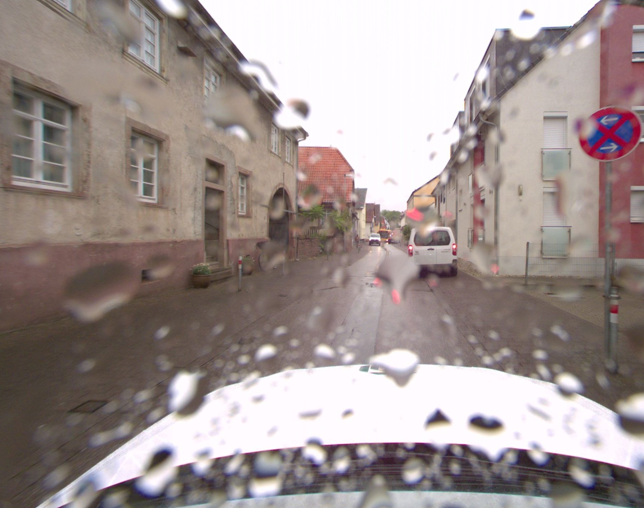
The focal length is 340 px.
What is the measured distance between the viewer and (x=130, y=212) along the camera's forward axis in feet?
25.3

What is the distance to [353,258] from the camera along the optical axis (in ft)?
71.2

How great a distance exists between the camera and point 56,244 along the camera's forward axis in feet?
20.3

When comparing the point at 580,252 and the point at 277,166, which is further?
the point at 277,166

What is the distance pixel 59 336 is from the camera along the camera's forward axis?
564 cm

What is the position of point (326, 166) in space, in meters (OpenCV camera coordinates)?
(0.71, -8.11, 32.15)

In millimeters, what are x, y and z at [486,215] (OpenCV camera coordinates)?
(7181, -1652, 13809)

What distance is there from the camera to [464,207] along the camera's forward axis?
1932 cm

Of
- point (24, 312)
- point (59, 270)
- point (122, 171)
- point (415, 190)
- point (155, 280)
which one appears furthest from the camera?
point (415, 190)

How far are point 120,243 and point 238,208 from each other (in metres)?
5.55

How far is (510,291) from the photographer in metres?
8.00

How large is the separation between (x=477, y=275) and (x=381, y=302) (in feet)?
18.1

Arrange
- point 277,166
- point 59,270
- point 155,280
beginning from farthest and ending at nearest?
point 277,166 > point 155,280 > point 59,270

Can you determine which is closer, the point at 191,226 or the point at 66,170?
the point at 66,170

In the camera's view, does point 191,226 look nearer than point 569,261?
Yes

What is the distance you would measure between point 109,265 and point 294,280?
5060 mm

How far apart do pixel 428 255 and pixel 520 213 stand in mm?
3930

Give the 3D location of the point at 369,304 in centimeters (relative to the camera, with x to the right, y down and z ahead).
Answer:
(110, 110, 757)

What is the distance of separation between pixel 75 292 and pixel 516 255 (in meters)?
12.3

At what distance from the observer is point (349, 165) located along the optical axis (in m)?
31.8

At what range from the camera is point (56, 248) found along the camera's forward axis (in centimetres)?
617

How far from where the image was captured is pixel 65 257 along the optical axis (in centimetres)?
631

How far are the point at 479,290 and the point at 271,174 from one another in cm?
1061
